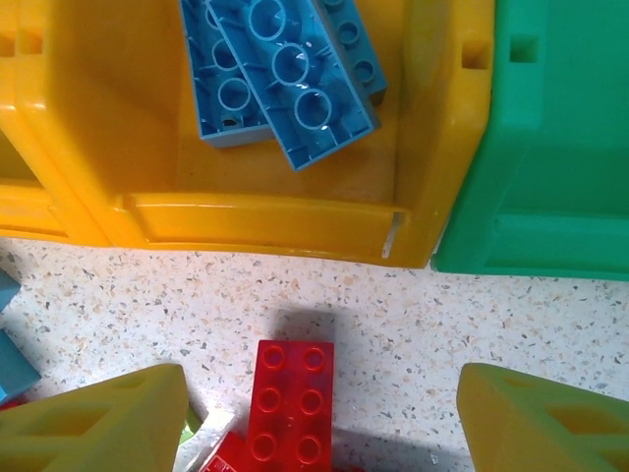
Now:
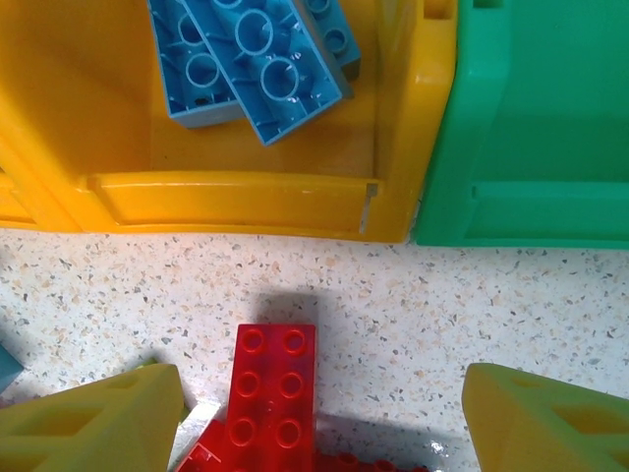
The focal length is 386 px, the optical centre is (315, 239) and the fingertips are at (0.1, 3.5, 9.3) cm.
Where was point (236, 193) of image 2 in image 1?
[264, 216]
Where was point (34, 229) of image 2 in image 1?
[65, 242]
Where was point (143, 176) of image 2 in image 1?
[176, 197]
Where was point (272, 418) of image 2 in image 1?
[293, 434]
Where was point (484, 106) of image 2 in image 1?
[515, 150]
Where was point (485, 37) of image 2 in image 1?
[519, 88]
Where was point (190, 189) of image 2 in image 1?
[220, 211]
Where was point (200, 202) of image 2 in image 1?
[228, 223]
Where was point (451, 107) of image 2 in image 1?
[483, 149]
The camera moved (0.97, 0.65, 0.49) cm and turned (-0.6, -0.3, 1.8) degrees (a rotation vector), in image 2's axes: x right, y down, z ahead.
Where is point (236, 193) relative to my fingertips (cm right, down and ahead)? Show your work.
In image 1: (264, 216)
Lens distortion: small
With the camera's turn undone = (264, 216) rotated by (0.6, 0.3, -1.8) degrees = (265, 214)
Shift in x = 265 - 236 = 29 px
Pixels from centre = 265 - 315 = -50 px
Depth = (focal length * move right - pixels from centre * move ahead) / shift = (386 * 0.97 - (-50) * 0.49) / 29 = (374.42 - (-24.5)) / 29 = 398.92 / 29 = 13.8 cm
Right of the camera = (x - centre x) * depth / focal length = (236 - 315) * 13.8 / 386 = -2.8 cm
Down from the camera = (y - centre y) * depth / focal length = (193 - 239) * 13.8 / 386 = -1.6 cm
From the fingertips = (right, down, depth) - fingertips = (-2.8, -1.6, 13.8) - (0.1, 3.5, 9.3) = (-2.9, -5.1, 4.5) cm
If I closed now, would that point be between the fingertips? no
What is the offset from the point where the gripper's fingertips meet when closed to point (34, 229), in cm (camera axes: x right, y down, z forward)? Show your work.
In image 1: (65, 242)
Lens distortion: small
With the camera's turn undone = (65, 242) rotated by (0.6, 0.3, -1.8) degrees = (68, 246)
Shift in x = 68 - 34 = 34 px
Pixels from centre = 68 - 315 = -247 px
Depth = (focal length * move right - pixels from centre * move ahead) / shift = (386 * 0.97 - (-247) * 0.49) / 34 = (374.42 - (-121.03)) / 34 = 495.45 / 34 = 14.6 cm
Right of the camera: about -10.8 cm
Down from the camera: about -0.4 cm
From the fingertips = (right, down, depth) - fingertips = (-10.8, -0.4, 14.6) - (0.1, 3.5, 9.3) = (-10.9, -3.9, 5.3) cm
If I closed now, would that point be between the fingertips? no
